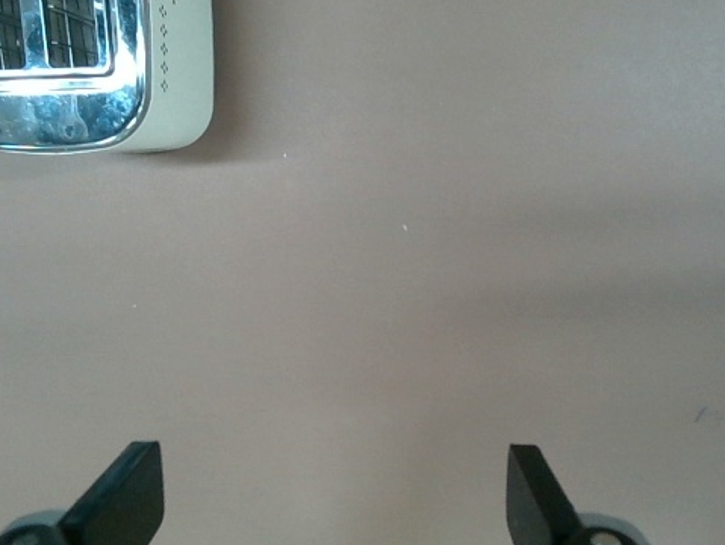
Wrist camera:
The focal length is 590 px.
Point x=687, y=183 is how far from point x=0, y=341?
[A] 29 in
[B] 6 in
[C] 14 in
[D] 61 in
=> [A]
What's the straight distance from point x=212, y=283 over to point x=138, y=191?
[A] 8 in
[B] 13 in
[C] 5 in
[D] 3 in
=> [C]
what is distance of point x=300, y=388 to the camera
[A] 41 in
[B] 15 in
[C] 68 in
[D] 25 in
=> [D]
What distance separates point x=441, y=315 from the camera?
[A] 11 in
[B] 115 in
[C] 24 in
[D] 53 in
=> [C]
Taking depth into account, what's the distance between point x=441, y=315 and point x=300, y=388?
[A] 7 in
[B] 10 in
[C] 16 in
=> [A]
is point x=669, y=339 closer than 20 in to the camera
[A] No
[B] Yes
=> [A]
